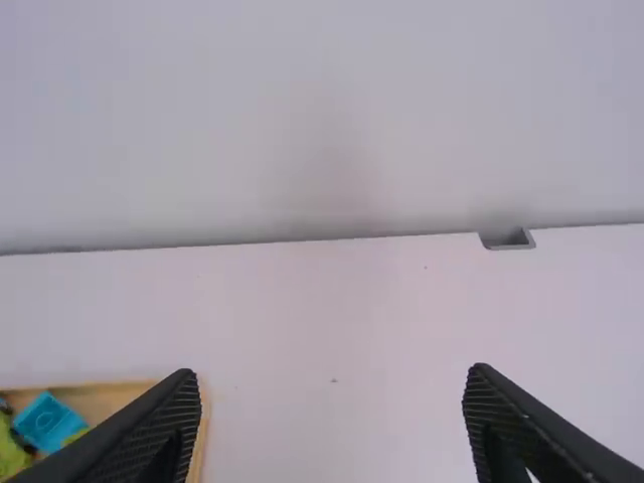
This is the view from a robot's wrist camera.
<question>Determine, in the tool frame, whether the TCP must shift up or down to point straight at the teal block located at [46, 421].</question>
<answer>Down</answer>
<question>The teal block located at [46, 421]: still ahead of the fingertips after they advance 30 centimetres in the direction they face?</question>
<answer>No</answer>
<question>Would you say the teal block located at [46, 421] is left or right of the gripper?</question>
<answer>Left</answer>
